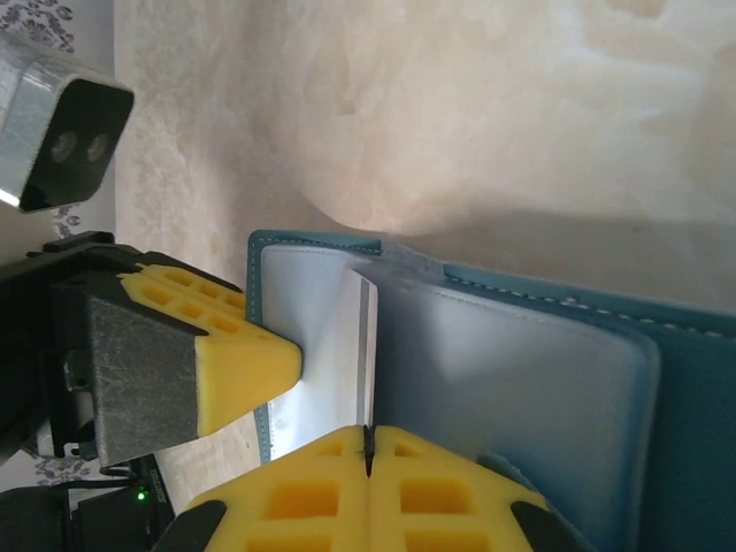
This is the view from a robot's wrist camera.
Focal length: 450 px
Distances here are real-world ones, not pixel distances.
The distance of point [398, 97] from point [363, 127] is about 1.7 centimeters.
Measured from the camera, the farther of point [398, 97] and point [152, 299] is point [152, 299].
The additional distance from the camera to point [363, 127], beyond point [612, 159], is 5.9 centimeters.
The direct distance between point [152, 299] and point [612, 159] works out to 13.7 centimeters.
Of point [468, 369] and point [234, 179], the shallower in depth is point [468, 369].
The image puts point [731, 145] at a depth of 6.7 centimeters.
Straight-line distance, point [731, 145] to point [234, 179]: 20.6 centimeters.
